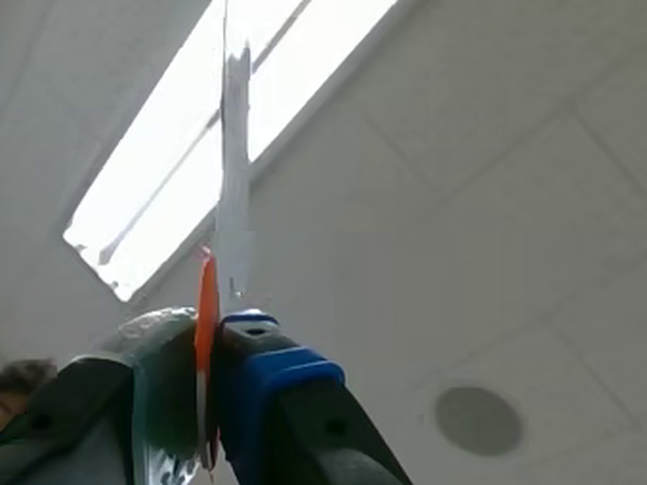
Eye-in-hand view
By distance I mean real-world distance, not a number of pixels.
Operator: what is distance between the spot at pixel x=260, y=2 and the spot at pixel x=184, y=180
Robot: 0.44 m
Operator: Tell me if the spot at pixel x=260, y=2 is nearer to the camera than 1.8 m. (Y/N)
Robot: Y
Operator: What is the depth value of the spot at pixel x=476, y=283?
Robot: 1.40 m
Operator: Which of the spot at pixel x=184, y=180 or the spot at pixel x=23, y=430 is the shorter distance from the camera?
Robot: the spot at pixel x=23, y=430
